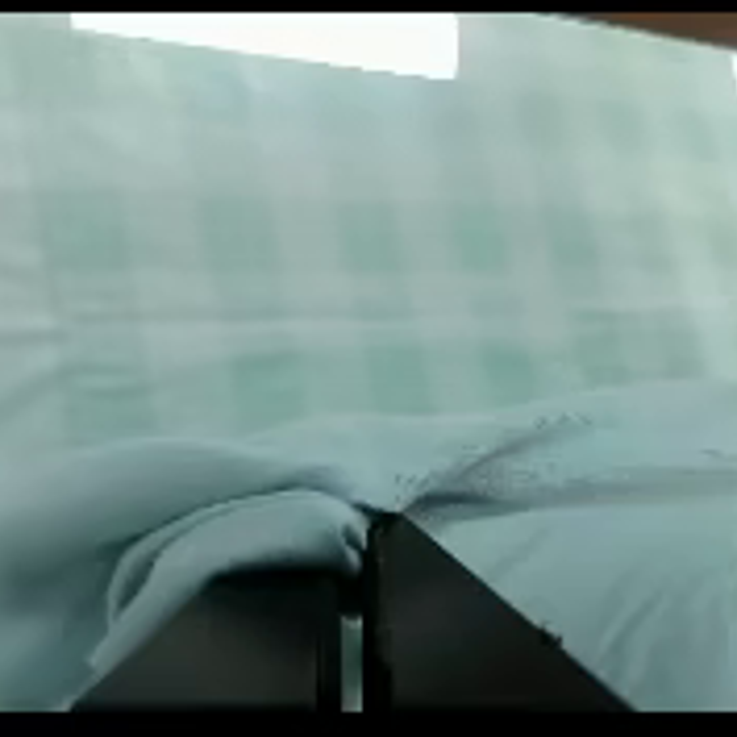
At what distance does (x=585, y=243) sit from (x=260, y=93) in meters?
0.221

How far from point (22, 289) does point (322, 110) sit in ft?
0.635

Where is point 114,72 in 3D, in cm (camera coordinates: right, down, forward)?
(-11.7, -13.6, 46.0)

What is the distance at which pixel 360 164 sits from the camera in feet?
1.728

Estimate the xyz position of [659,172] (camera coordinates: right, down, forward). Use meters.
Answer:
(0.194, -0.130, 0.668)

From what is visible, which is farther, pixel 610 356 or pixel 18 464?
pixel 610 356

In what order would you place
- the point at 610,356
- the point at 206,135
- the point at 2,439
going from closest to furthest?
the point at 2,439
the point at 206,135
the point at 610,356

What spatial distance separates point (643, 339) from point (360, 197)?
0.209 m

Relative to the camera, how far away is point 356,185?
52.2cm

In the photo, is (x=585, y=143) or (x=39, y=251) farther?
(x=585, y=143)

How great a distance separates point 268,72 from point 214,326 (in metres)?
0.145

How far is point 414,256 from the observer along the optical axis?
1.743ft

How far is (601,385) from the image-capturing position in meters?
0.588

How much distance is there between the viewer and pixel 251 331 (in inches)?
18.27

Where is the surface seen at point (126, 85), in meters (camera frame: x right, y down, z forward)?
(-0.111, -0.131, 0.462)

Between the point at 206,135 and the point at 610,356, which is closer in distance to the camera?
the point at 206,135

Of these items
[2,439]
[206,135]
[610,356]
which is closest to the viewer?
[2,439]

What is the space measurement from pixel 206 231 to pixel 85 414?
0.352ft

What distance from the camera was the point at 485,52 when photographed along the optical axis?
1.984 ft

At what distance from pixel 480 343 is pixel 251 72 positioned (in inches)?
7.26

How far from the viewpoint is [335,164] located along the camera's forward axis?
518 millimetres

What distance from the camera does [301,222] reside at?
0.497m

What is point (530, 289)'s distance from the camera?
57.3 centimetres
